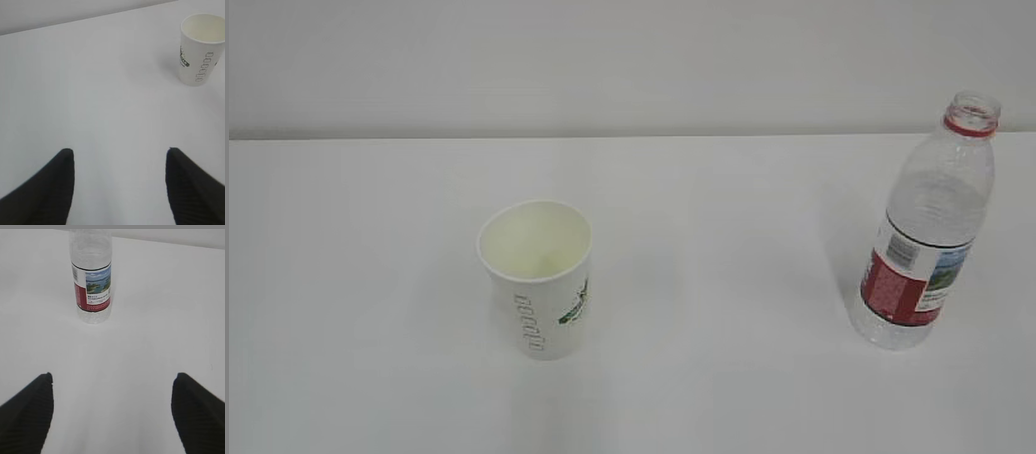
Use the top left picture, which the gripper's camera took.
Before I do anything, I need to know how wide the cup at <203, 49> is. [centimeters] Reply in plain English. For the cup at <203, 49>, the width is 7.7 centimetres.
Straight-line distance, the cup at <203, 49> to the bare white table at <83, 94> in centimeters? Reply in plain English. The direct distance between the cup at <203, 49> and the bare white table at <83, 94> works out to 23.8 centimetres.
I need to know which of the cup at <203, 49> and the bare white table at <83, 94> is farther from the camera. Reply in plain English. Depth comparison of the cup at <203, 49> and the bare white table at <83, 94>: the farther is the bare white table.
